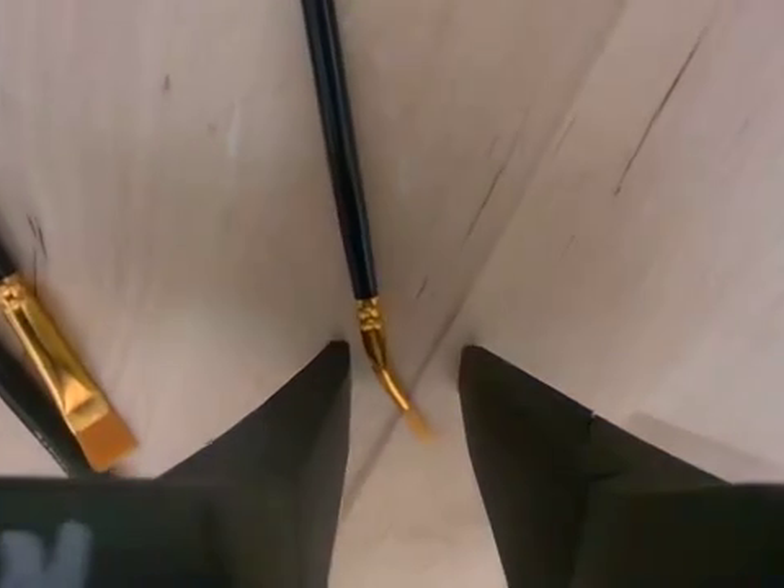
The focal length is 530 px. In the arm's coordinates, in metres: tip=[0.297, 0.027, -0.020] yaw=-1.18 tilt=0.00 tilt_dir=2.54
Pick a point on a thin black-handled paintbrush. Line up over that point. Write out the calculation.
Thin black-handled paintbrush: at (343, 195)
Going straight down, the gripper lands at: (415, 386)
Gap right in the picture ≈ -0.013 m
Gap up in the picture ≈ 0.041 m
Picture right, in the arm's axes = (cos(yaw), sin(yaw)) = (cos(-1.18), sin(-1.18)) = (0.381, -0.925)
Picture up, in the arm's axes = (-sin(yaw), cos(yaw)) = (0.925, 0.381)
Move = gap right × picture right + gap up × picture up = -0.013 × (0.381, -0.925) + 0.041 × (0.925, 0.381) = (0.033, 0.028) m
Target = tip + move = (0.297, 0.027) + (0.033, 0.028) = (0.330, 0.055) m
Distance to move = √(0.033² + 0.028²) = 0.043 m
Lined up to begin with (within 0.02 m)? 0.043 ≥ 0.02, so no
